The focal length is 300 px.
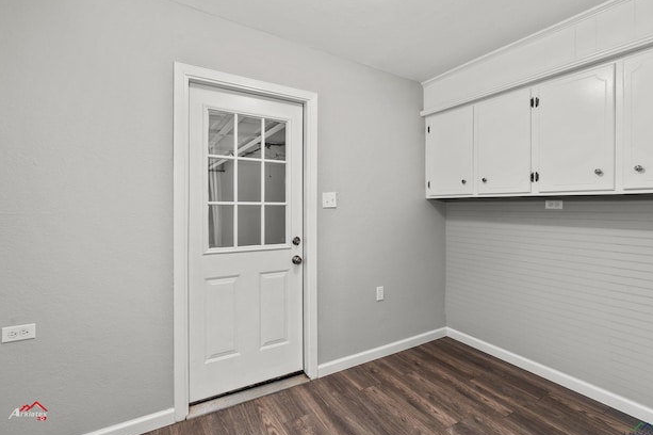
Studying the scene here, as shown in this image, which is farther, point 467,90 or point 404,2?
point 467,90

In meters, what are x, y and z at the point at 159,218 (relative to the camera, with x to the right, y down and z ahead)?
(-1.01, 0.00, 1.85)

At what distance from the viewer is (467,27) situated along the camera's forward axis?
206 centimetres

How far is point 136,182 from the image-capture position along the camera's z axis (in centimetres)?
179

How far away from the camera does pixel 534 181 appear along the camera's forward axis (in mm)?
2191

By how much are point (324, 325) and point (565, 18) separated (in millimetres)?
2715

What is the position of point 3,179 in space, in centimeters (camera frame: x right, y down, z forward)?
(-156, -18, 150)

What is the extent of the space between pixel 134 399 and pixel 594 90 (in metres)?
3.35

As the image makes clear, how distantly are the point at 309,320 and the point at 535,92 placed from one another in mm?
2373

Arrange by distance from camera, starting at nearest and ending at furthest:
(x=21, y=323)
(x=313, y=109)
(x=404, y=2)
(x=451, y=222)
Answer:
(x=21, y=323) < (x=404, y=2) < (x=313, y=109) < (x=451, y=222)

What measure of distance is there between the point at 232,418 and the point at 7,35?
2.39m

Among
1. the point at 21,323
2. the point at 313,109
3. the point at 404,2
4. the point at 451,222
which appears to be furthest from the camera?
the point at 451,222

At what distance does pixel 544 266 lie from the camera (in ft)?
7.87

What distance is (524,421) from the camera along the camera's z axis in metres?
1.88

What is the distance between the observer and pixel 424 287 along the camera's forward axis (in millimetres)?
3046

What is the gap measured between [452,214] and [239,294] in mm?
2218

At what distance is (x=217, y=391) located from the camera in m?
2.13

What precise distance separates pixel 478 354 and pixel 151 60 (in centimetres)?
339

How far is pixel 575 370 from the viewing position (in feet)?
7.28

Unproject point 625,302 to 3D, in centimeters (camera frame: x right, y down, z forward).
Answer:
(198, 56, 199)

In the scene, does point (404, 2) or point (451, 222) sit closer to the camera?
point (404, 2)

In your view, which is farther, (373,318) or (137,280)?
(373,318)

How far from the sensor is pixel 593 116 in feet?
6.18
